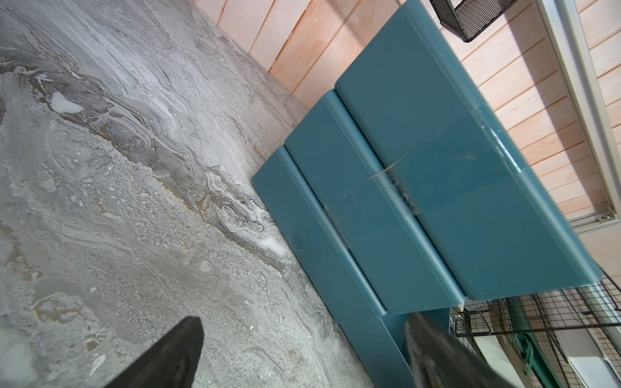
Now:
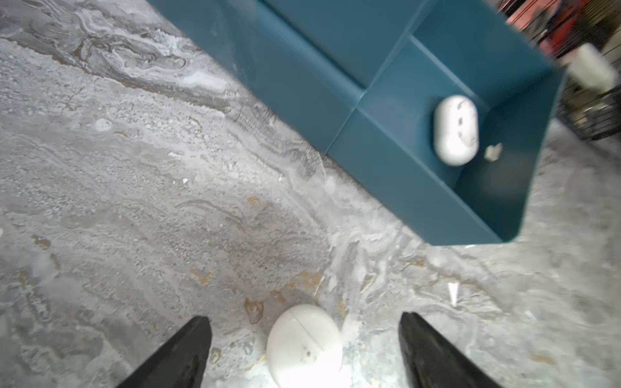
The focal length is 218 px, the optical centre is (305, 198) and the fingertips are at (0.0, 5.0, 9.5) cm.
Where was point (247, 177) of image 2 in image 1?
[290, 332]
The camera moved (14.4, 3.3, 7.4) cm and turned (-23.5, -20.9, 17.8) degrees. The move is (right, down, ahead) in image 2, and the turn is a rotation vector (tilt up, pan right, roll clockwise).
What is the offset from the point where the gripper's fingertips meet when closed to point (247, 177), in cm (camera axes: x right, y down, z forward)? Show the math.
Match in image 1: (290, 332)
Lens distortion: small
Without the rotation = (290, 332) rotated by (23.5, 20.9, -17.8) degrees = (394, 221)
Parallax in x = 394 - 247 = 147 px
Pixels from centre = 394 - 305 = 89 px
Depth = (focal length * move right - pixels from centre * move ahead) / parallax = (218 * 14.4 - 89 * 7.4) / 147 = (3139.2 - 658.6) / 147 = 2480.6 / 147 = 16.9 cm
Right of the camera = (x - centre x) * depth / focal length = (247 - 305) * 16.9 / 218 = -4.5 cm
Down from the camera = (y - centre y) * depth / focal length = (177 - 198) * 16.9 / 218 = -1.6 cm
Offset = (right, down, depth) - fingertips = (-4.5, -1.6, 16.9) - (0.0, 5.0, 9.5) = (-4.5, -6.6, 7.4) cm
Between the fingers? no
